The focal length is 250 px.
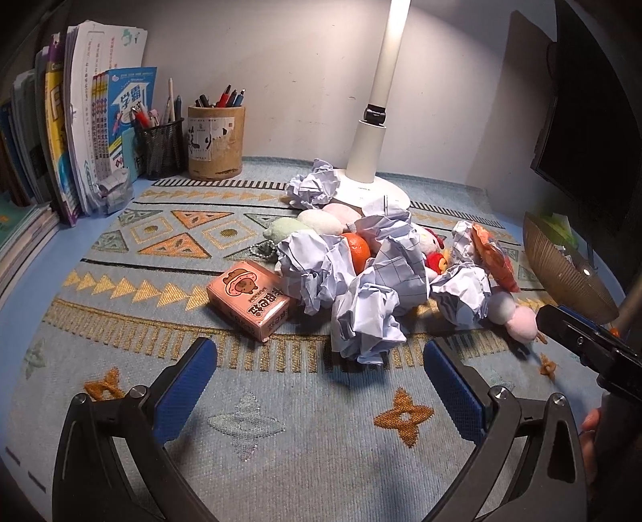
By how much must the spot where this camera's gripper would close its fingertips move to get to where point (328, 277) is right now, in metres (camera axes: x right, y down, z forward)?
(0.007, -0.029, 0.036)

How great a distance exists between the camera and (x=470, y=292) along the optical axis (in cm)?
15.9

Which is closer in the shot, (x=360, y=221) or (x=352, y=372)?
(x=352, y=372)

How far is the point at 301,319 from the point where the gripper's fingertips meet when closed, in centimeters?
5.6

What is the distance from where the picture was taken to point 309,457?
0.357ft

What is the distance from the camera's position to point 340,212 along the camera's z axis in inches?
10.54

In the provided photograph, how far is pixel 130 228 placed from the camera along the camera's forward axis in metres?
0.23

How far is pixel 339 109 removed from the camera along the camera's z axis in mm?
372

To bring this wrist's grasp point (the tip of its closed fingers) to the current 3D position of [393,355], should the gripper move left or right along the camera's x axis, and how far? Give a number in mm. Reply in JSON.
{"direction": "right", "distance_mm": 57}

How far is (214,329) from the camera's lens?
6.45 inches

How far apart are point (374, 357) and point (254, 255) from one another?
0.15 m

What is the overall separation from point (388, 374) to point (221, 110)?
1.244ft

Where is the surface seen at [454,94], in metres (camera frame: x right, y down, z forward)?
(0.267, -0.341, 0.339)

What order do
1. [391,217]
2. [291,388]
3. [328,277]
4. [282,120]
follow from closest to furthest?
[291,388], [328,277], [391,217], [282,120]

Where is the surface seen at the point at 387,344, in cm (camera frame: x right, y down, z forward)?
(4.4, 4.8, 14.6)

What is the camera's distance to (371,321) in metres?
0.14

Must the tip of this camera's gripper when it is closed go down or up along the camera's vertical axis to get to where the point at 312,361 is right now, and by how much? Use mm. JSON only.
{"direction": "down", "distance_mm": 28}

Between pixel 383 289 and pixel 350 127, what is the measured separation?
1.192ft

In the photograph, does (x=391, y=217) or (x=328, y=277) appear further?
(x=391, y=217)

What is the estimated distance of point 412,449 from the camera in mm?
116

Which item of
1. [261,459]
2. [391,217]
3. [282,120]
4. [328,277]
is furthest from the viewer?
[282,120]

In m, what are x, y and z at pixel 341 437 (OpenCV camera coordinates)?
(0.014, 0.100, 0.121)

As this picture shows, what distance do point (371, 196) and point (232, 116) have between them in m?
0.24

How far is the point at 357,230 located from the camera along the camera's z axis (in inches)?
8.36

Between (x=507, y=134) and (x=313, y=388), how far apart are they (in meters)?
0.63

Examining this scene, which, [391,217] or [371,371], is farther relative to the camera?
[391,217]
